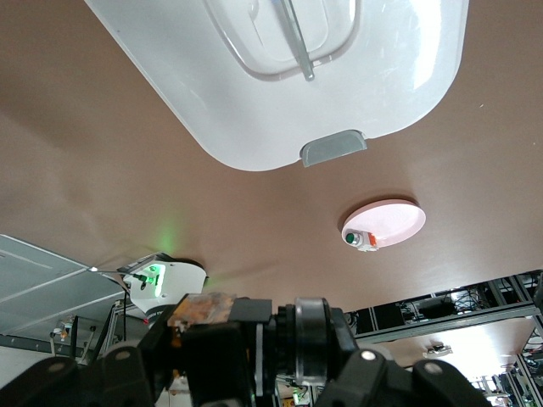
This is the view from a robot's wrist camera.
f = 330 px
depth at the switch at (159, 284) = 80 cm
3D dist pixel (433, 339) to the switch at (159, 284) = 170 cm
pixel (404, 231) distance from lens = 77 cm
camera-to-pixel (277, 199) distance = 64 cm
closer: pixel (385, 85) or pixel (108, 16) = pixel (108, 16)
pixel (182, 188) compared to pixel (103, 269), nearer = pixel (182, 188)
